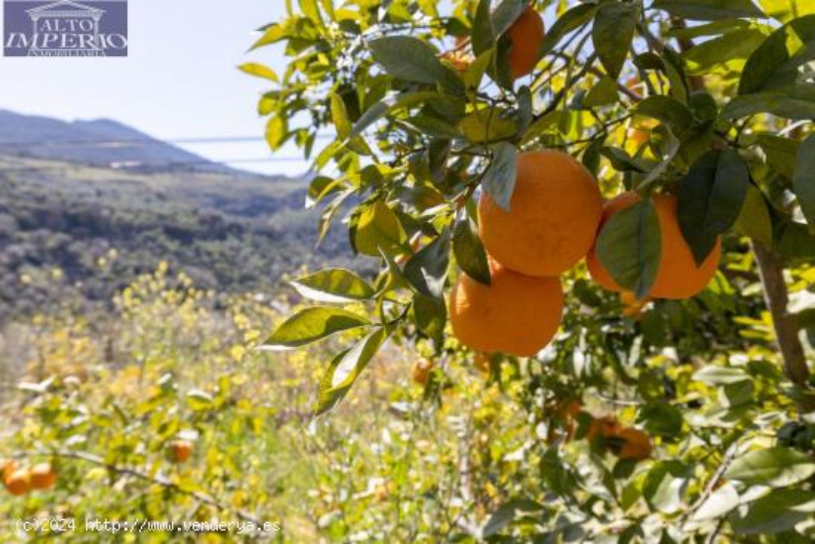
Can the hand, opened 50 mm, get around the green leaf at pixel 712,199? (Y/N)

Y.

What does the orange at pixel 673,254 measure across (millimetres)? A rough figure will do. Number only.

77

Depth of the orange at pixel 673,254 from the viewer (millimetres)? A rough figure will do. Number only.

509

